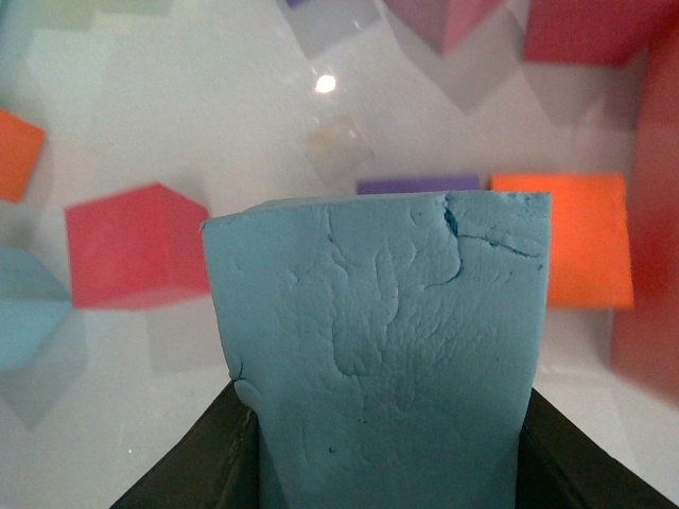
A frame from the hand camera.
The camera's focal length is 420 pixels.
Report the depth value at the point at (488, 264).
about 68 mm

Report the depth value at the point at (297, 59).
about 300 mm

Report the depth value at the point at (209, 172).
about 297 mm

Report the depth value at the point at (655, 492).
about 60 mm

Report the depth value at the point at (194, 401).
about 276 mm

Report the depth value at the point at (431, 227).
about 69 mm

